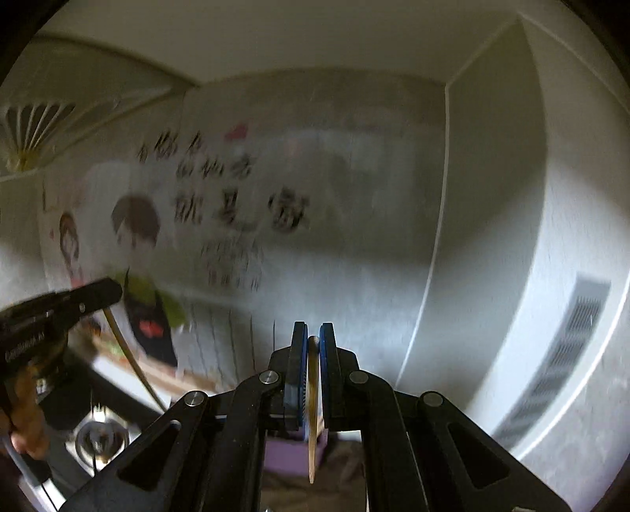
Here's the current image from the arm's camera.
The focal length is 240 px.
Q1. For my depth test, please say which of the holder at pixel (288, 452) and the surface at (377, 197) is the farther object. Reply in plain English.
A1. Measured from the camera, the farther of the holder at pixel (288, 452) and the surface at (377, 197) is the holder at pixel (288, 452).

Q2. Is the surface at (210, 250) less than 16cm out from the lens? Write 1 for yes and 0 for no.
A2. 0

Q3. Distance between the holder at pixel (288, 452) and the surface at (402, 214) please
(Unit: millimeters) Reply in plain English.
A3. Between the holder at pixel (288, 452) and the surface at (402, 214), the distance is 440mm.

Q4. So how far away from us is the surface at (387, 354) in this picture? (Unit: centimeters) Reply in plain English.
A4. In this image, the depth of the surface at (387, 354) is roughly 36.8cm.

